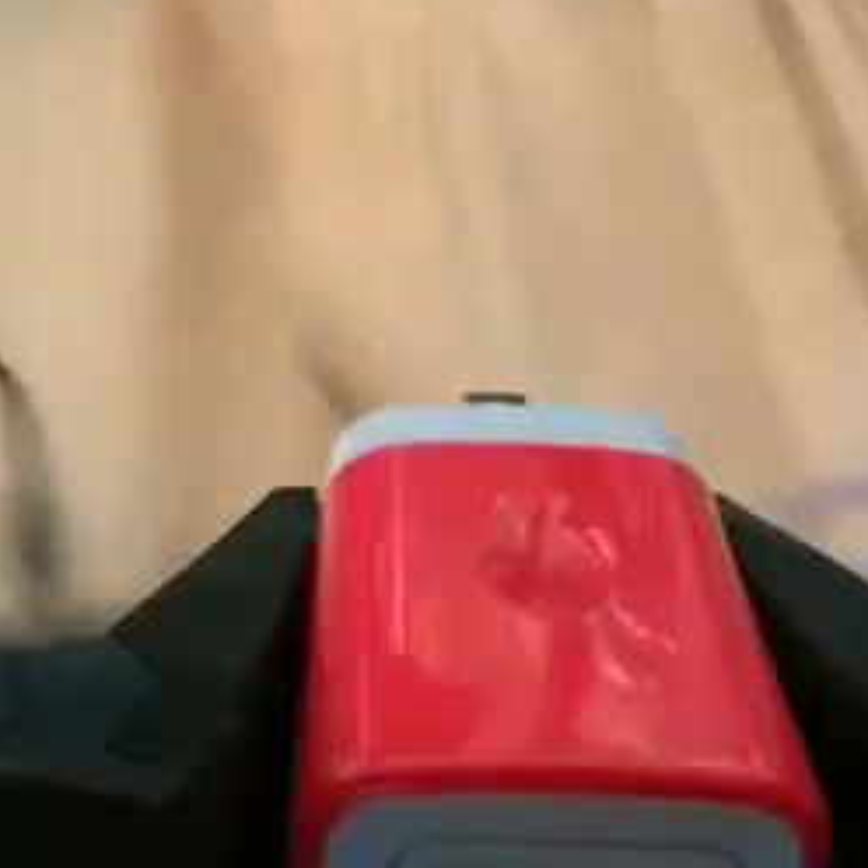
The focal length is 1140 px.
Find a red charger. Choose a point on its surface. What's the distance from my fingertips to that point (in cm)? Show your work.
Where the fingertips would meet: pixel (500, 541), depth ≈ 11.0 cm
Red charger: pixel (544, 666), depth ≈ 6.9 cm
Ahead = object depth - fingertip depth = 6.9 - 11.0 = -4.1 cm
Right of the fingertips ≈ -0.1 cm
Down from the fingertips ≈ 0.1 cm
Distance = √(ahead² + right² + down²) = √((-4.1)² + (-0.1)² + 0.1²) = 4.1 cm
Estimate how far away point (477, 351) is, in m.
0.344
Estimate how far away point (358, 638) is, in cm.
7.2
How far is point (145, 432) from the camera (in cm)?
34.5
